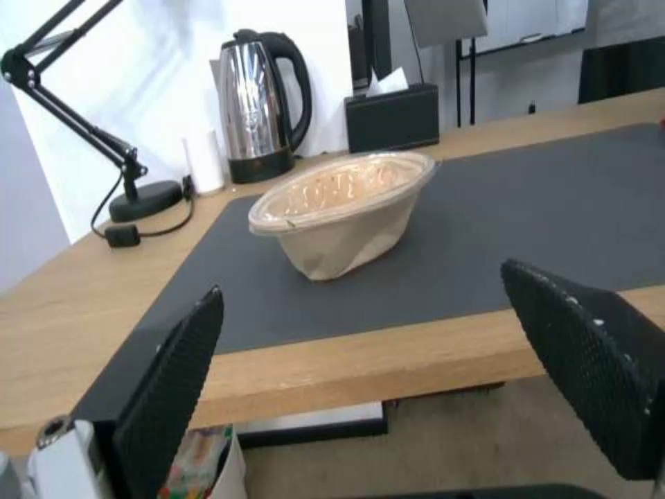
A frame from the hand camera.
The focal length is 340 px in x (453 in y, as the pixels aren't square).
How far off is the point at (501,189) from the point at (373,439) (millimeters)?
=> 997 mm
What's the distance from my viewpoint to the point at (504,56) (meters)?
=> 2.552 m
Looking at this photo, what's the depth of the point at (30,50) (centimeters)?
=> 58.2 cm
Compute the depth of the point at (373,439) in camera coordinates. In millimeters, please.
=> 1264 mm
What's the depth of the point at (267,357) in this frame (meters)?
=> 0.276 m
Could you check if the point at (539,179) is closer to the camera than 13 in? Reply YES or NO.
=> NO
